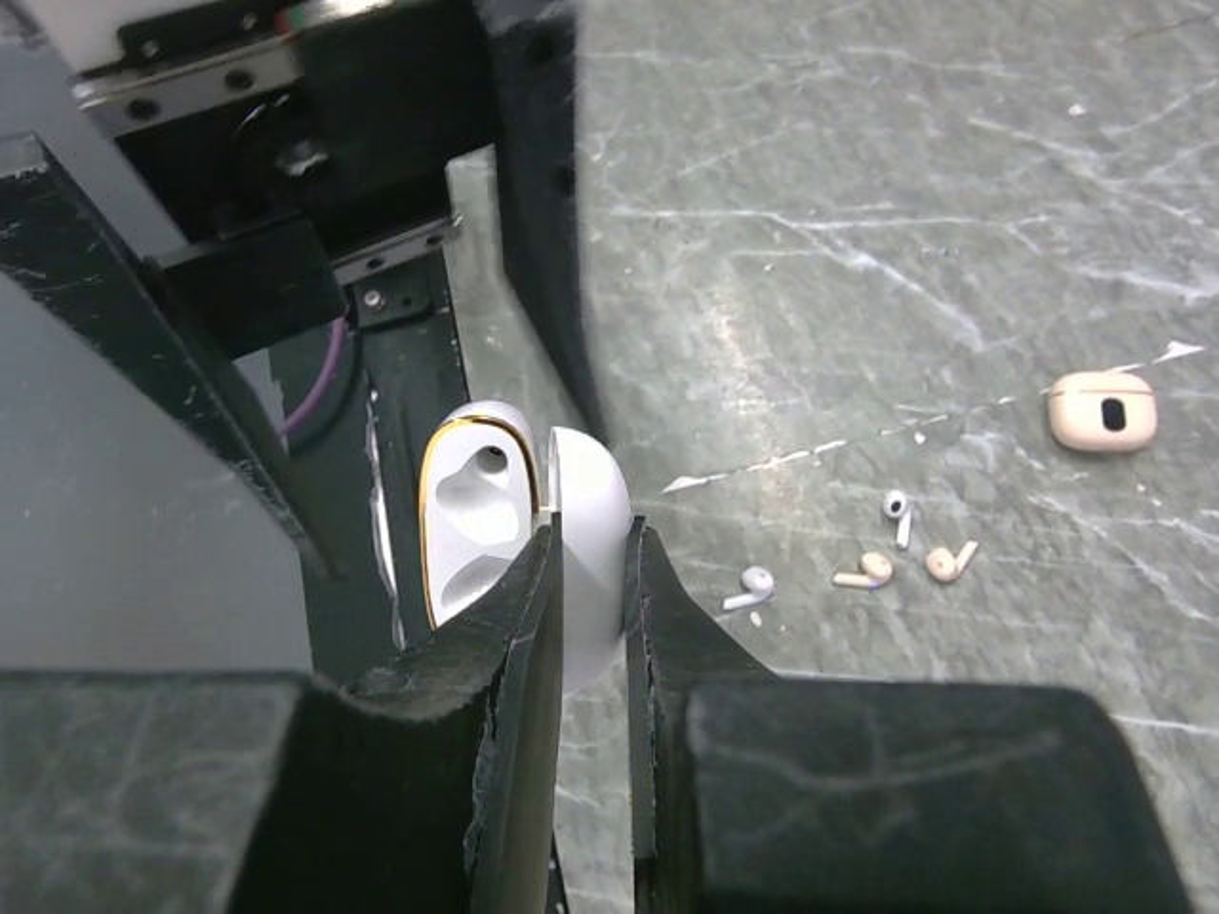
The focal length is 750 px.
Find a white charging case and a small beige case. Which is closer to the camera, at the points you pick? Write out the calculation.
White charging case: pixel (574, 516), depth ≈ 13.3 cm
Small beige case: pixel (1103, 408), depth ≈ 40.5 cm
Depths: 13.3 < 40.5
Closer to the camera: white charging case
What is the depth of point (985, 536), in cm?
41.5
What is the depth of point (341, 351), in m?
0.49
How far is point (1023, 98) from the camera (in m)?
0.50
